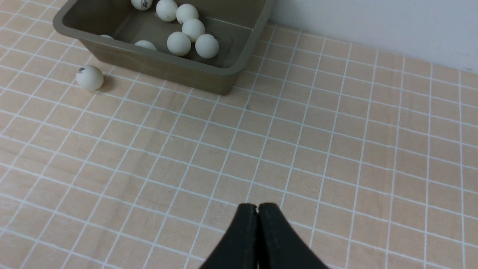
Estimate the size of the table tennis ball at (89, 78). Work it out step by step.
Actual size ≈ 3.9 cm
Edges: (84, 89), (95, 67)
Apparent size = √((95 − 84)² + (89 − 67)²) = 25 px
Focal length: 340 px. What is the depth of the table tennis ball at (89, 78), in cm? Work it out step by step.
Distance from the camera = focal length × actual size ÷ apparent size = 340 × 3.9 ÷ 25 = 53.0 cm
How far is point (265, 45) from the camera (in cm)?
61.6
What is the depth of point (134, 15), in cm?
64.8
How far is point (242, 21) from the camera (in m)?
0.632
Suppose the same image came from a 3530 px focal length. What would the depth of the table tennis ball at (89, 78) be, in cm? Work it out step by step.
Distance from the camera = focal length × actual size ÷ apparent size = 3530 × 3.9 ÷ 25 = 550.7 cm
